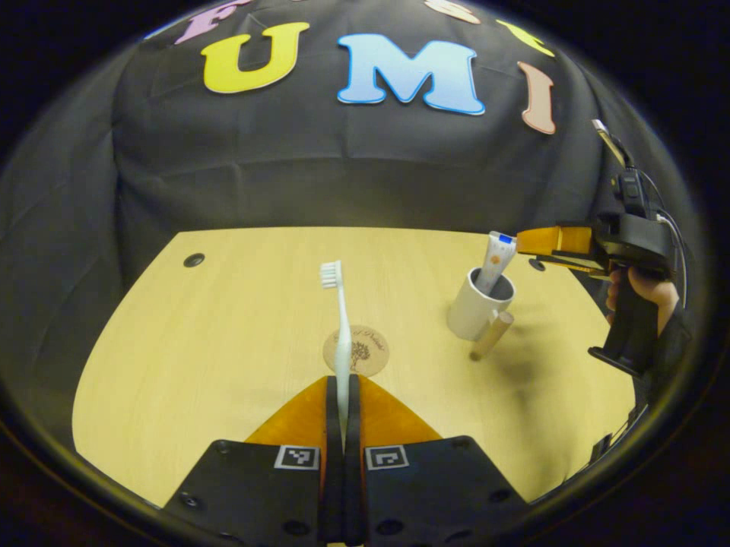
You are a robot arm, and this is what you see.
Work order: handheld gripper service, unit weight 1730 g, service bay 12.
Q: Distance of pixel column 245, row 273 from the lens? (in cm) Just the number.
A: 42.3
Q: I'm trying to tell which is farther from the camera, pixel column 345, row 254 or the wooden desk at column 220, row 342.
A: pixel column 345, row 254
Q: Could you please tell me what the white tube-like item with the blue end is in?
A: The white tube-like item is in the white mug.
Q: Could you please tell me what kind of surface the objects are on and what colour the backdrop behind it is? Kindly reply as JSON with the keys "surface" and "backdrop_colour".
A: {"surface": "light wooden tabletop", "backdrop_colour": "black"}
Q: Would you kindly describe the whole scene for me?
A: A gripper with orange and black fingers holds a white toothbrush over a light wooden table, where there is a round coaster with a tree design. To the right, a second gripper held by a person's hand reaches towards a white tube-like item in a white mug. Behind the table hangs a black cloth backdrop with colourful letters, including a yellow U, a blue M and a pinkish I.
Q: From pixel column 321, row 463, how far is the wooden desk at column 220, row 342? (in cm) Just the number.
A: 31.3
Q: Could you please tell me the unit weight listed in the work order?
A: The unit weight listed in the work order is 1730 g.
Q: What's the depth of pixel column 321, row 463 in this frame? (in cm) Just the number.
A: 5.3
